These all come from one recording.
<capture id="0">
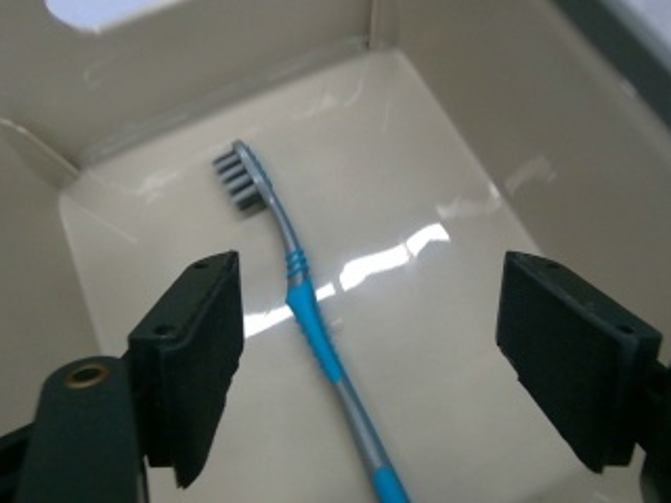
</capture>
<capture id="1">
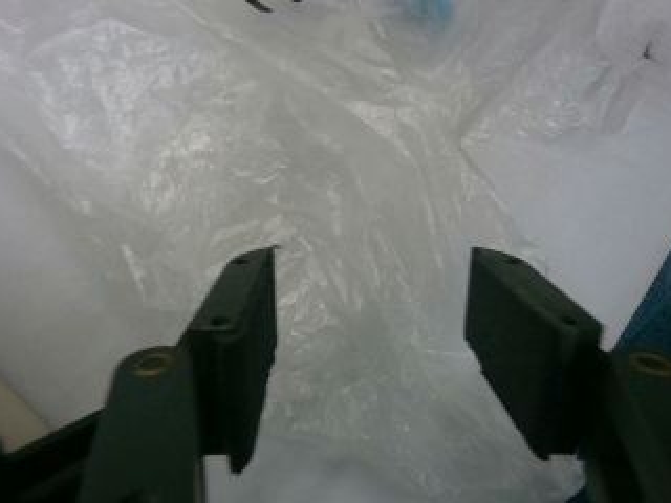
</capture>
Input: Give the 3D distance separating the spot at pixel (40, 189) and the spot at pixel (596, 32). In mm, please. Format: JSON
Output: {"value_mm": 241}
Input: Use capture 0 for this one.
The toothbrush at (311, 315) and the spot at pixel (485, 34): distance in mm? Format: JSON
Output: {"value_mm": 115}
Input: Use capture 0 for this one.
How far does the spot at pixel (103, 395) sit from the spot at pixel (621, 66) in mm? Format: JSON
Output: {"value_mm": 135}
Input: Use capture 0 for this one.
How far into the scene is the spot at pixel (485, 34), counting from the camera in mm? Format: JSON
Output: {"value_mm": 157}
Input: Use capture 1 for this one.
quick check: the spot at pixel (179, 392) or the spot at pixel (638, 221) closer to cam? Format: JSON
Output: {"value": "spot at pixel (179, 392)"}
